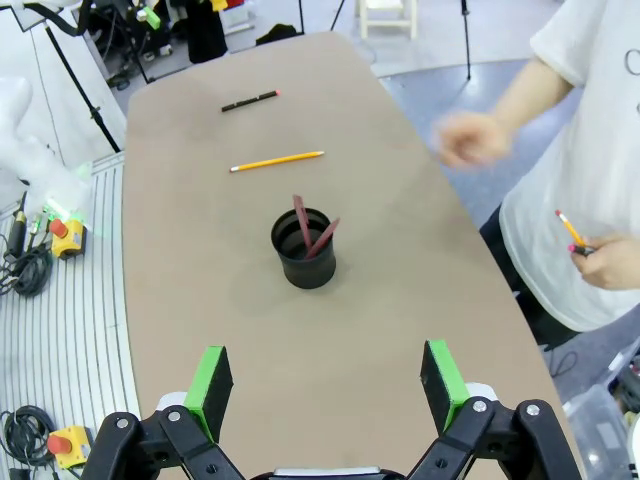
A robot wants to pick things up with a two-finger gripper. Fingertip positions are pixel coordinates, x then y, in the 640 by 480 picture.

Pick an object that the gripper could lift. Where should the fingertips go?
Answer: [[294, 240], [337, 255]]

